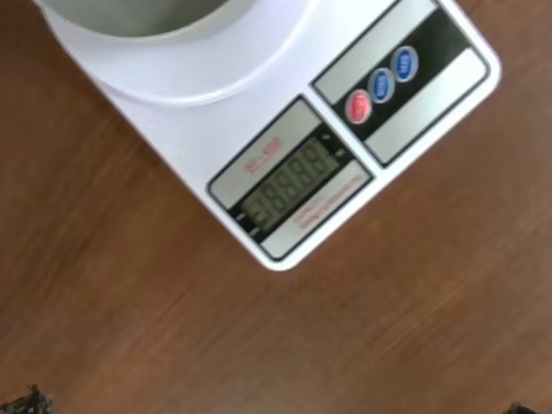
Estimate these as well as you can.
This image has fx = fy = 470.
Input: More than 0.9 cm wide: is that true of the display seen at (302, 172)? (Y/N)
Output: Y
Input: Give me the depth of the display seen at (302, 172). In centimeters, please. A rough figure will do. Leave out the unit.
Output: 24
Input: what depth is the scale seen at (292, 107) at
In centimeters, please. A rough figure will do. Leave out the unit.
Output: 23
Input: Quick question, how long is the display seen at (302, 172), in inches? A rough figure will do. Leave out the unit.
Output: 2
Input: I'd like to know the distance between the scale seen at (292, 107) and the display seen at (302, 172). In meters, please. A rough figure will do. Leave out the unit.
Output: 0.03
